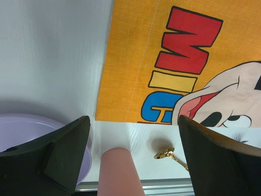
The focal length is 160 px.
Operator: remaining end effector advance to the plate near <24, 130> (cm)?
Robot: Approximately 3.3 cm
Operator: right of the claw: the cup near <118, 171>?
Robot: No
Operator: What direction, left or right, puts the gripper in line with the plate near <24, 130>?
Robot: Left
